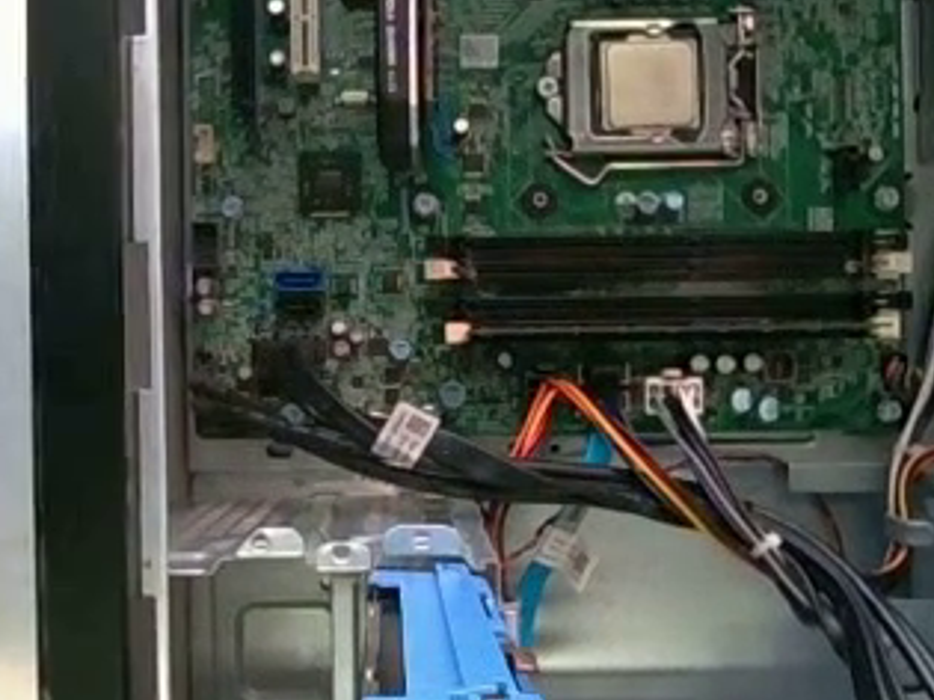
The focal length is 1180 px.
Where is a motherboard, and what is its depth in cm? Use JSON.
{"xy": [547, 108], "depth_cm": 40.1}
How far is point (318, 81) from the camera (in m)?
0.403
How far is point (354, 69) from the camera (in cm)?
40.2
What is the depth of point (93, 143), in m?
0.245
